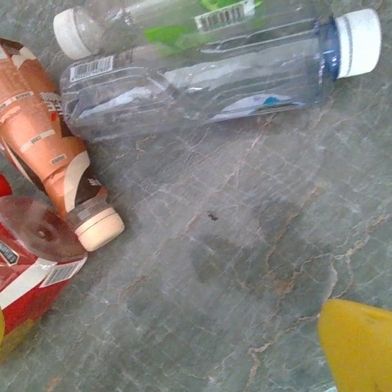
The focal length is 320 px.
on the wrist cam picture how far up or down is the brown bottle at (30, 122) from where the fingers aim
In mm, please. up: 22 millimeters
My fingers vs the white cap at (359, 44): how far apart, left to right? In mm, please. right: 100 millimeters
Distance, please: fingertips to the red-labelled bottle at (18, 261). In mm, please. around 132 millimeters
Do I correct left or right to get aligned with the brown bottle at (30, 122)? left
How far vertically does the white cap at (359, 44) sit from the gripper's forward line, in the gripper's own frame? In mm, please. up: 70 millimeters
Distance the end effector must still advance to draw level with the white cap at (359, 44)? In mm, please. around 107 millimeters
